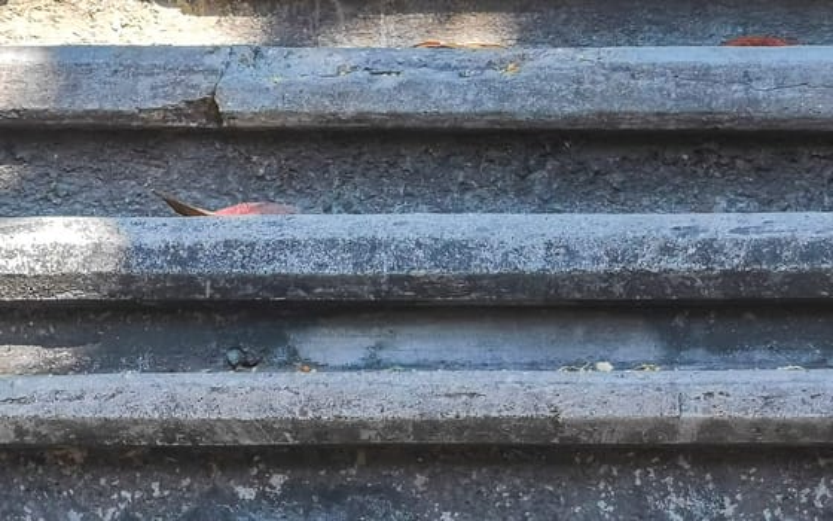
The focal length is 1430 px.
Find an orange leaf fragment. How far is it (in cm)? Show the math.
Pixel: (228, 210)
Endpoints: (153, 192), (295, 212)
Size in pixels = √((295 - 153)² + (212 - 192)²) = 143 px
True size ≈ 10.5 cm
Distance from the camera = focal length × true size / size in pixels = 1430 × 10.5 / 143 = 105.0 cm
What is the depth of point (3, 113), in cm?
106.1
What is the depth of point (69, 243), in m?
0.981
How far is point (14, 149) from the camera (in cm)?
108.8
